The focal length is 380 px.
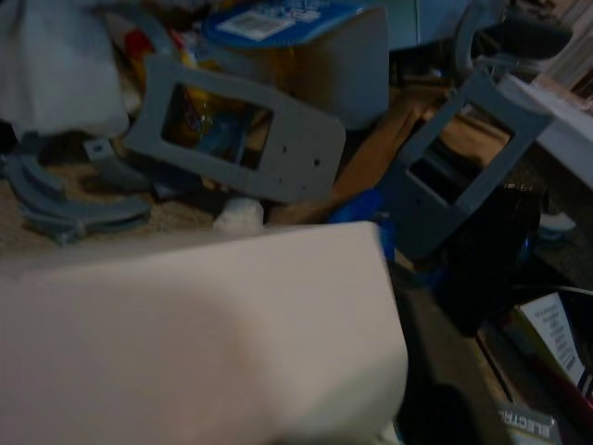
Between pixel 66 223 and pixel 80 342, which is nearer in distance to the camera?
pixel 80 342

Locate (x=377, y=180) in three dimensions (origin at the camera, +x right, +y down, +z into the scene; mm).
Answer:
(39, -18, 181)

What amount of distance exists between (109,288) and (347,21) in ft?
0.504

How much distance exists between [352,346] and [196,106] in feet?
0.414

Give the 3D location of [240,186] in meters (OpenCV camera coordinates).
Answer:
(-0.023, -0.013, 0.155)

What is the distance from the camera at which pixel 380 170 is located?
0.182 metres

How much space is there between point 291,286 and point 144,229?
0.127m

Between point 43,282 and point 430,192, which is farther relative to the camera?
point 430,192

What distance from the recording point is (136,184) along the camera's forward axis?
17.2 cm

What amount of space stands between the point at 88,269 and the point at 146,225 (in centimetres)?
11.3

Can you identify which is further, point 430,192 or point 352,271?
point 430,192

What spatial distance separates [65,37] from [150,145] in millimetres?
55

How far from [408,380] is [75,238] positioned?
0.142m

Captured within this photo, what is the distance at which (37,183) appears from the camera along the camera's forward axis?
0.155 m

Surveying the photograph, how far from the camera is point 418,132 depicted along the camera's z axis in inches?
6.96

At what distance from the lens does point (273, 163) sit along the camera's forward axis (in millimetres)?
156

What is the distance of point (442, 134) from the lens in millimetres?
179

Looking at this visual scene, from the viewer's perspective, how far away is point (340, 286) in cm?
6.5

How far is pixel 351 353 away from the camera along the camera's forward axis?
0.202ft

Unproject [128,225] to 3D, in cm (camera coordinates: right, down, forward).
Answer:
(-7.5, 0.3, 16.7)

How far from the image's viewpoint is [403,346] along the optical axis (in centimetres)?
6.8
